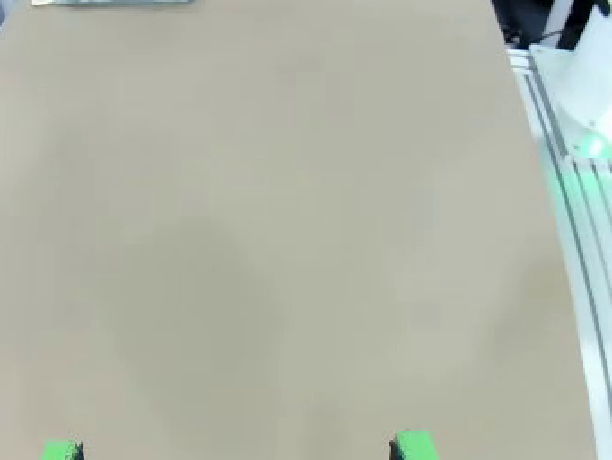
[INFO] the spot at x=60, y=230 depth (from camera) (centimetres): 51.9
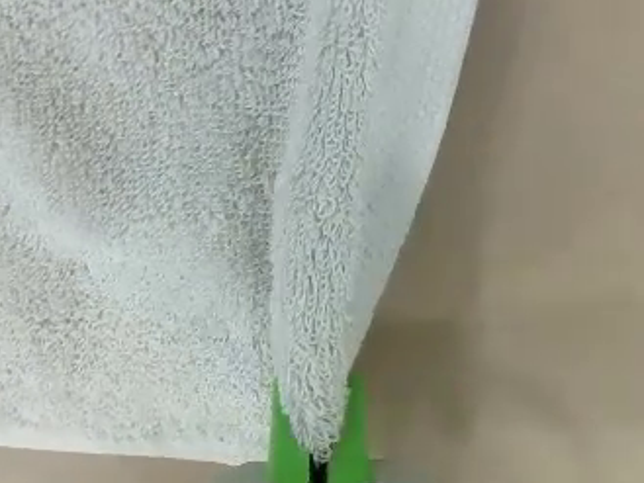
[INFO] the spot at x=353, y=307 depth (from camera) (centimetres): 13.3
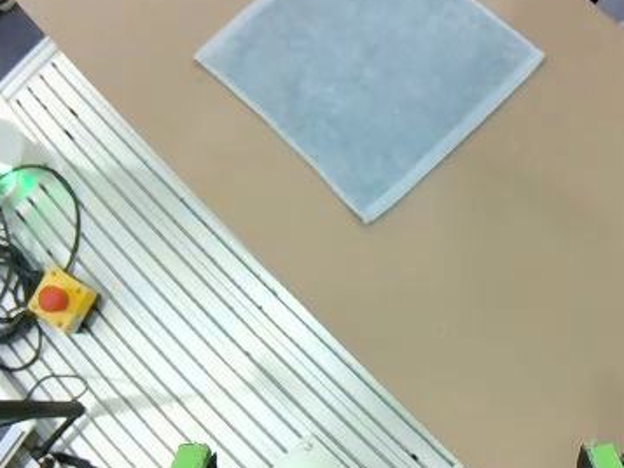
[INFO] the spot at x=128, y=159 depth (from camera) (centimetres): 98.2
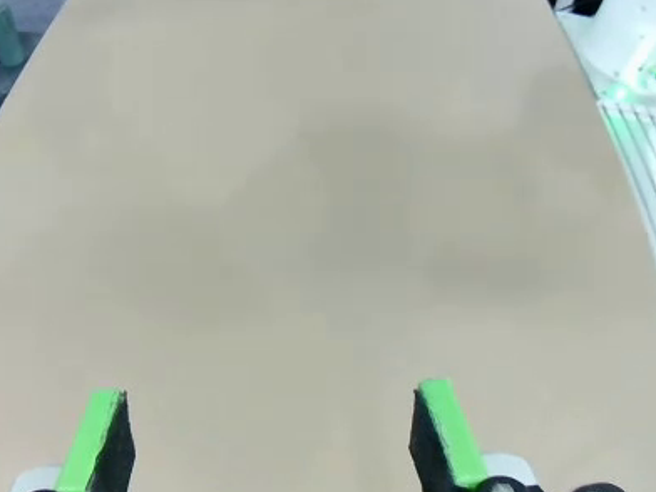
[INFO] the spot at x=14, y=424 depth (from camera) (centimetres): 33.9
